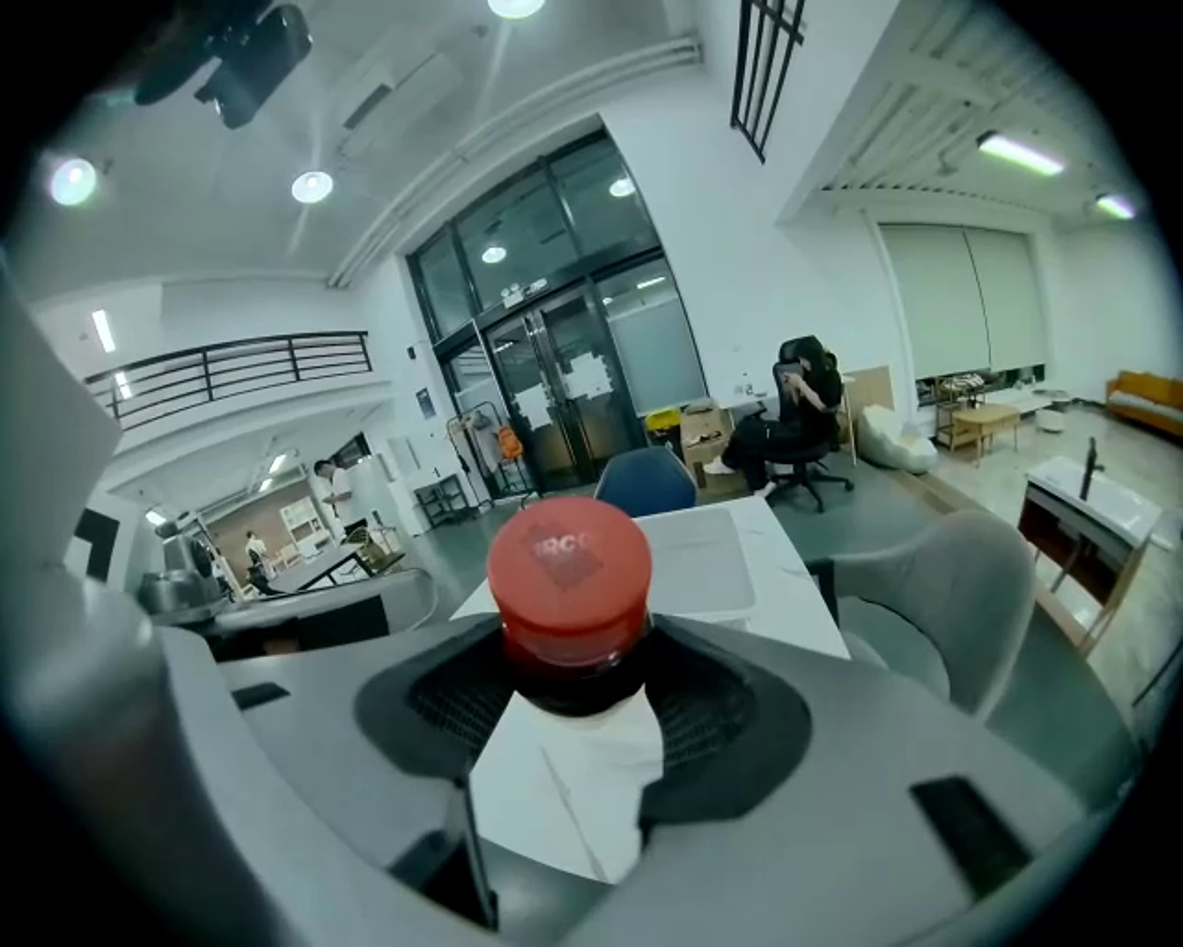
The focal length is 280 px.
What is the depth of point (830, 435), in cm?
141.4
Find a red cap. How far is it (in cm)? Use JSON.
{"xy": [570, 563], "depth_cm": 10.7}
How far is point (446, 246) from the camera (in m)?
3.138
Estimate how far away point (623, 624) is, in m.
0.106
